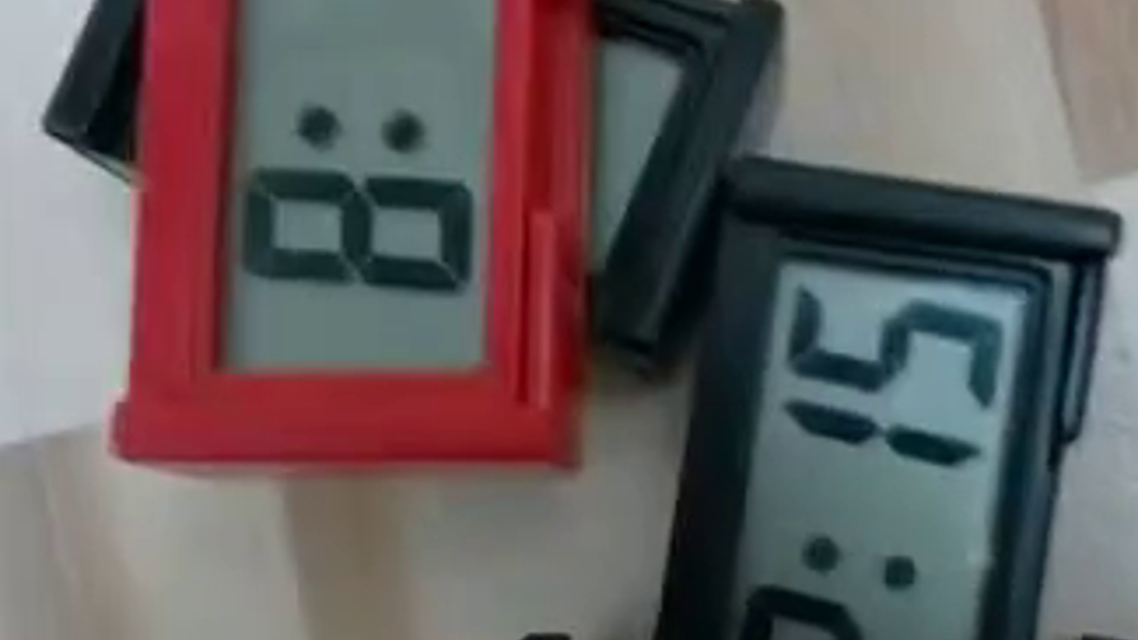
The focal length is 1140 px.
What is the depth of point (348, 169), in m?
0.090
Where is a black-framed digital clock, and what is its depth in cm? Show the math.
Location: (894, 379)
Opposite edges: (676, 504), (1043, 559)
Span in the image = √((1043 - 676)² + (559 - 504)²) = 371 px
Actual span ≈ 3.2 cm
Distance from the camera = focal length × actual span / span in the image = 1140 × 3.2 / 371 = 9.8 cm
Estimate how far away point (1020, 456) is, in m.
0.097
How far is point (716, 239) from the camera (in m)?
0.102
